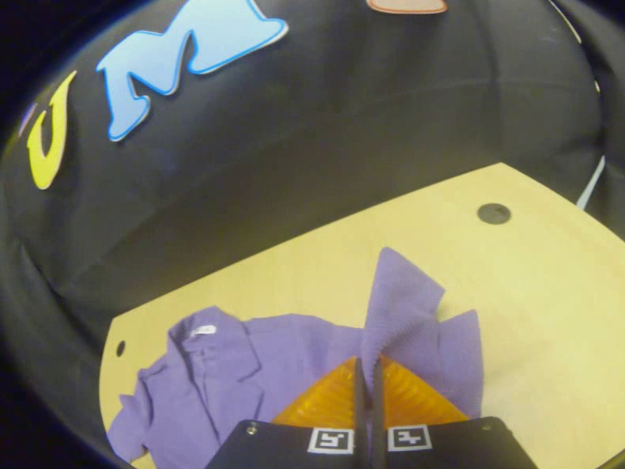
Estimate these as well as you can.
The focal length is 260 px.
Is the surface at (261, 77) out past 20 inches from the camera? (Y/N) N
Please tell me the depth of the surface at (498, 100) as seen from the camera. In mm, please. 319 millimeters, roughly.
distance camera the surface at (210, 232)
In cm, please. Roughly 46.4 centimeters.
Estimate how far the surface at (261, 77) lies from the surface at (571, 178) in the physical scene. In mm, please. My estimate is 689 millimeters.
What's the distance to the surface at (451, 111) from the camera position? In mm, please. Its depth is about 349 millimeters.
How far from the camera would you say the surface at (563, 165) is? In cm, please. Estimated at 34.4 centimeters.
